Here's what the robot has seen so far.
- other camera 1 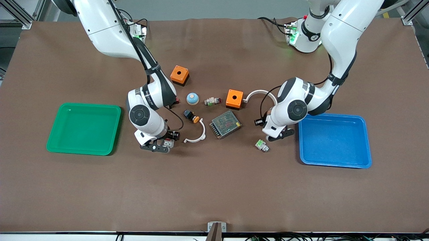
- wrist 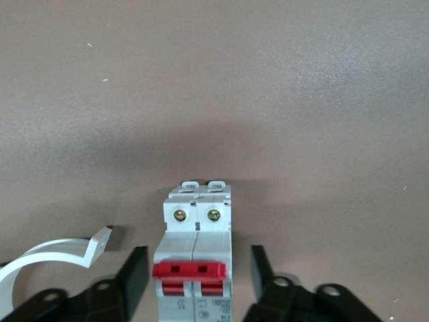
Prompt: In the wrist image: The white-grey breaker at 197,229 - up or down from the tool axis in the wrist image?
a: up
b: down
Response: a

